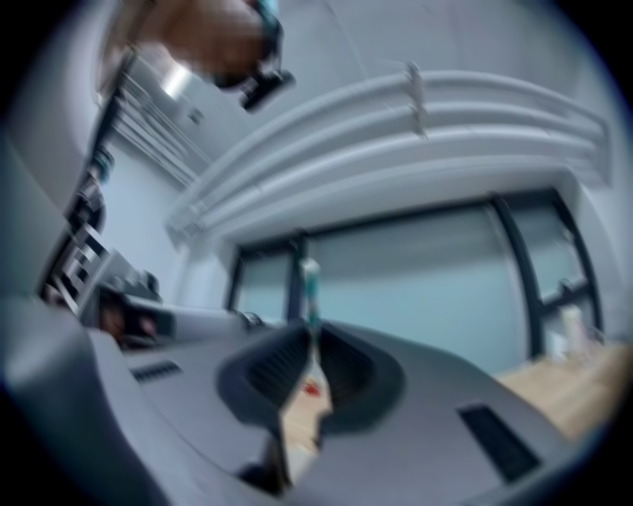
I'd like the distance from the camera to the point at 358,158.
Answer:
0.89 metres
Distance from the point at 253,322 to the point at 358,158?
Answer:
1.55 metres
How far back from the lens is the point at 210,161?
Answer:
1.96 metres
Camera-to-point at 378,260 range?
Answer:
1.02 metres
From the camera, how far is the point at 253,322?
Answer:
1.20 metres
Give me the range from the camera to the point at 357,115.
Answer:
1.20 metres
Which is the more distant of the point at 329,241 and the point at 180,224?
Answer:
The point at 180,224
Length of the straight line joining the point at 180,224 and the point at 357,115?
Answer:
2.54 metres
